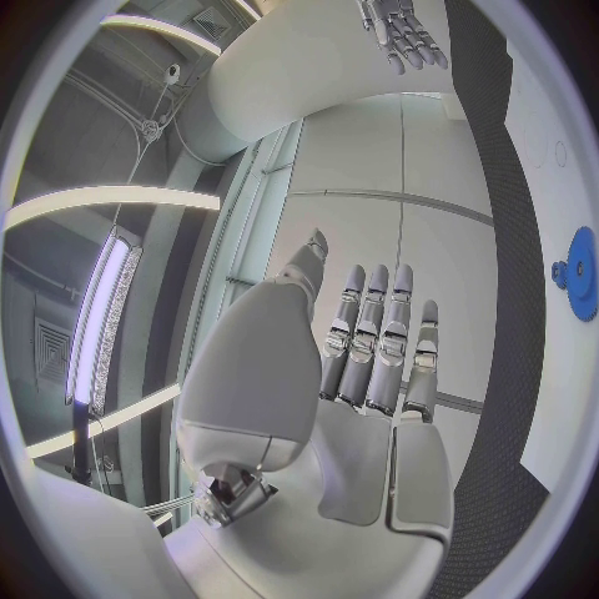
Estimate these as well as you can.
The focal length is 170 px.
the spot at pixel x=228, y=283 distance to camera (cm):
183.2
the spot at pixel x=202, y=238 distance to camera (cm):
166.7
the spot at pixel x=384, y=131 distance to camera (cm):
110.3
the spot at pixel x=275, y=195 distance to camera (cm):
170.4
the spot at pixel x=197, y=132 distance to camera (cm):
125.4
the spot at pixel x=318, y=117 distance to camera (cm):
122.6
